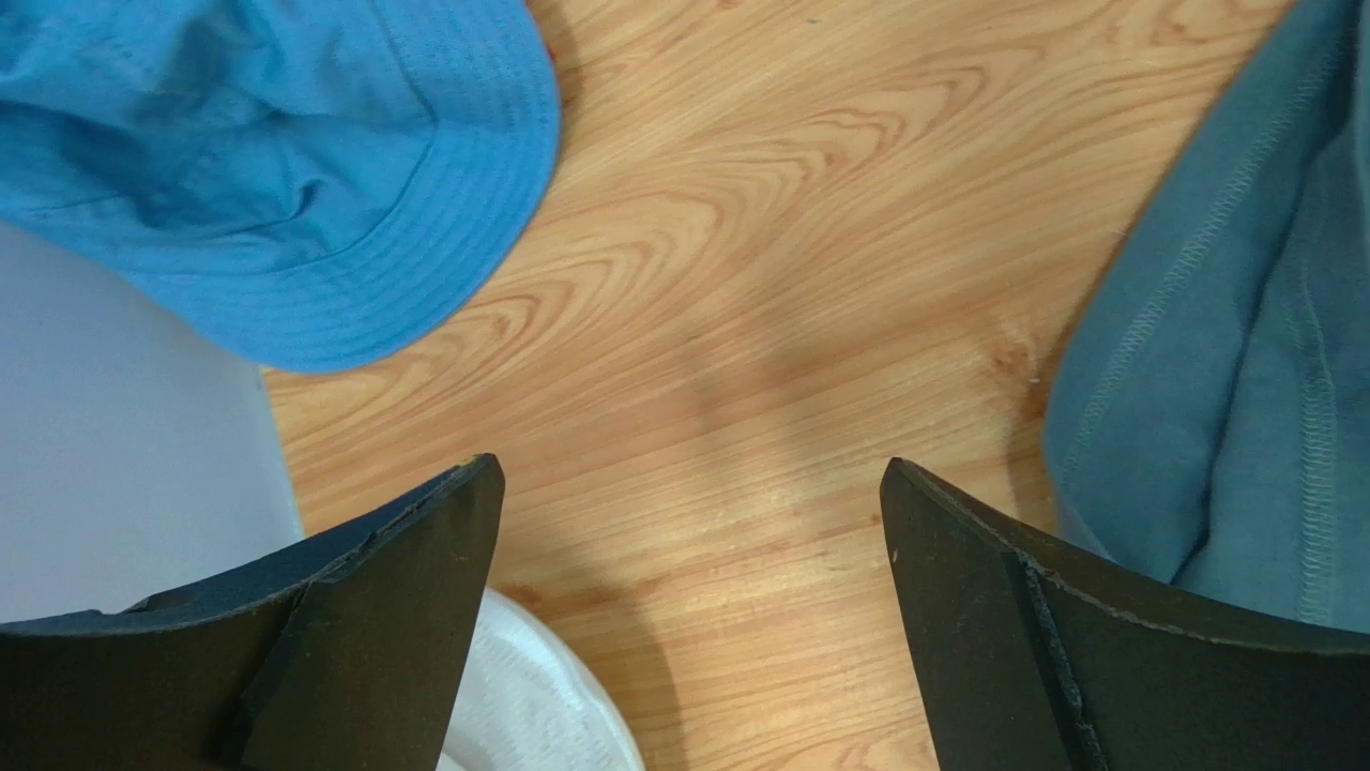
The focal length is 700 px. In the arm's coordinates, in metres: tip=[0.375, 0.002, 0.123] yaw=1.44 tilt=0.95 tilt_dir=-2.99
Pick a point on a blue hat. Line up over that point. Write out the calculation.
Blue hat: pixel (278, 151)
Spot straight below the gripper: (800, 451)
Gap right in the picture ~ -0.209 m
Gap up in the picture ~ 0.120 m
Picture right, in the arm's axes = (cos(yaw), sin(yaw)) = (cos(1.44), sin(1.44)) = (0.130, 0.991)
Picture up, in the arm's axes = (-sin(yaw), cos(yaw)) = (-0.991, 0.130)
Move = gap right * picture right + gap up * picture up = -0.209 * (0.130, 0.991) + 0.120 * (-0.991, 0.130) = (-0.146, -0.192) m
Target = tip + move = (0.375, 0.002) + (-0.146, -0.192) = (0.229, -0.190) m
Distance to move = sqrt((-0.146)**2 + (-0.192)**2) = 0.241 m
Lined up before the move (within 0.02 m)? 0.241 >= 0.02, so no
